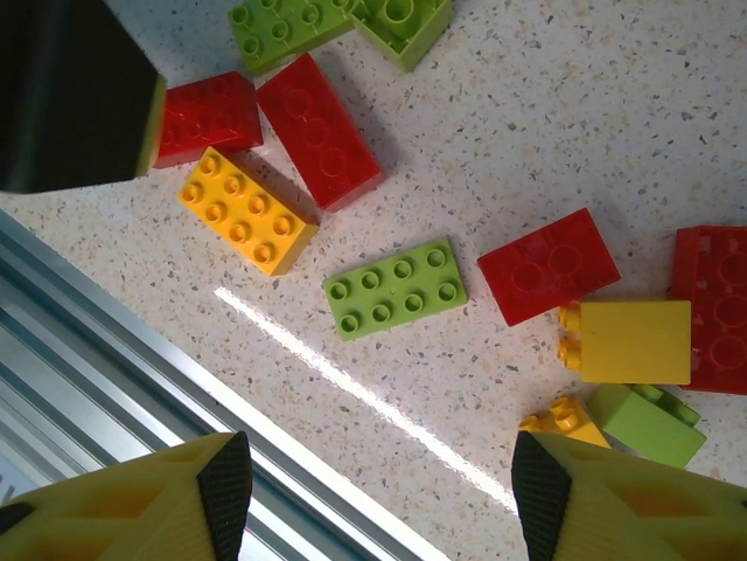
In a horizontally flipped copy of this photo, which side would the yellow brick at 269,233 be on compared with the yellow block at 621,341, left or right? Format: JSON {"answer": "right"}
Of the yellow block at 621,341 and the yellow brick at 269,233, how many sit further right in the photo than the yellow brick at 269,233: one or none? Format: JSON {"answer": "one"}
Cutting away the image from the top down, is the yellow block at 621,341 gone before the yellow brick at 269,233? Format: JSON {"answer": "no"}
Does a rightward nudge carry the red lego at 558,263 away from the centre or toward the centre of the image? Format: JSON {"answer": "away from the centre"}
Viewed upside down, would the yellow brick at 269,233 look lower in the photo than the yellow block at 621,341? Format: JSON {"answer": "yes"}
If the red lego at 558,263 were knocked straight sideways toward the closer of the photo's left and right edges, which edge would it head for, right or left? Format: JSON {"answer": "right"}
